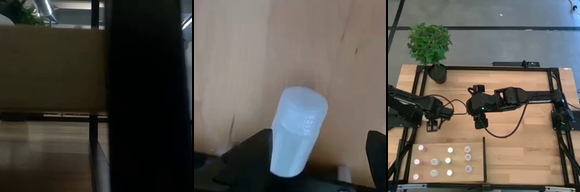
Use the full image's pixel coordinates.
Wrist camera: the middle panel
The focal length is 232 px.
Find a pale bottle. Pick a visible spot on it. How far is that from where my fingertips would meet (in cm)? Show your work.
Where the fingertips would meet: at (321, 141), depth ≈ 11.0 cm
Pale bottle: at (297, 133), depth ≈ 15.4 cm
Forward = object depth - fingertip depth = 15.4 - 11.0 = 4.4 cm
Right of the fingertips ≈ -1.1 cm
Down from the fingertips ≈ 0.2 cm
Total distance = √(forward² + right² + down²) = √(4.4² + (-1.1)² + 0.2²) = 4.5 cm
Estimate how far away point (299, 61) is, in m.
0.156
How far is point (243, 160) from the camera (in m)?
0.073
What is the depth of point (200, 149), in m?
0.217
